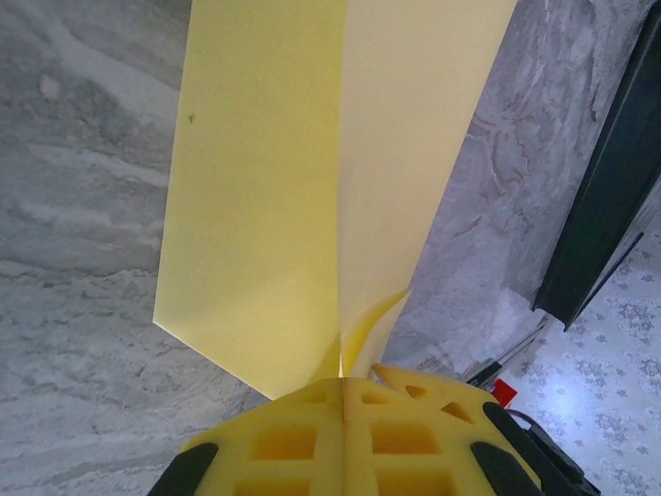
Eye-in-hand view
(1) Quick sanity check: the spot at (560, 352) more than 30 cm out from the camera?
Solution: Yes
